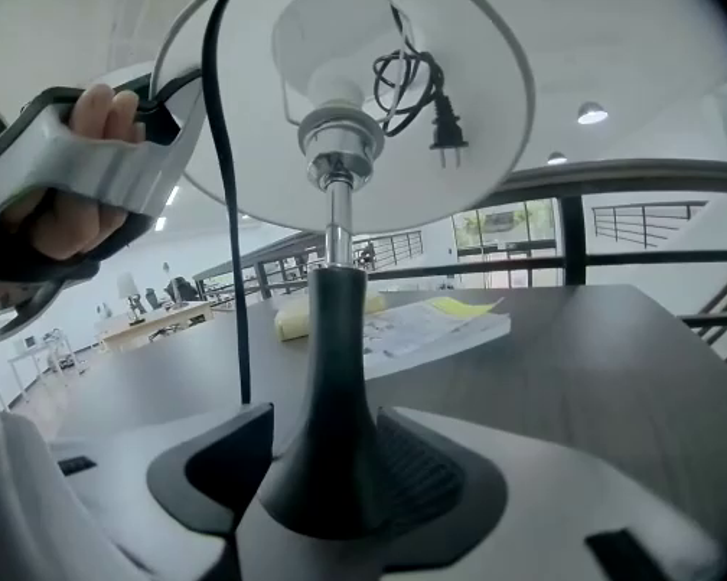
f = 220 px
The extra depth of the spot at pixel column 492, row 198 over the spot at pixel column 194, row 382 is 9 inches.
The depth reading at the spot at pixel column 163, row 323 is 44 inches.
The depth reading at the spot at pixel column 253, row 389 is 10 inches.
